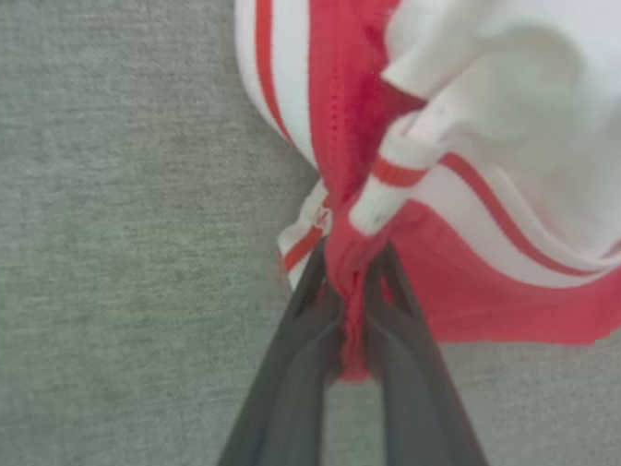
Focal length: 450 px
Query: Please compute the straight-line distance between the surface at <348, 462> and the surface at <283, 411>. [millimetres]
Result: From the surface at <348, 462> to the surface at <283, 411> it is 82 millimetres.
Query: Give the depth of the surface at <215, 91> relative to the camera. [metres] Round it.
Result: Measured from the camera, the surface at <215, 91> is 0.12 metres away.
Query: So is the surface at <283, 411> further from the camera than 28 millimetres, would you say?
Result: yes
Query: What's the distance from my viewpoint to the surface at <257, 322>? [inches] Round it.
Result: The surface at <257, 322> has a depth from the camera of 5 inches.
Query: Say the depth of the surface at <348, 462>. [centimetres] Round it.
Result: The z-distance from the camera to the surface at <348, 462> is 13 centimetres.
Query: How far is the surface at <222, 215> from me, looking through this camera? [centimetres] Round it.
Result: The surface at <222, 215> sits 12 centimetres from the camera.
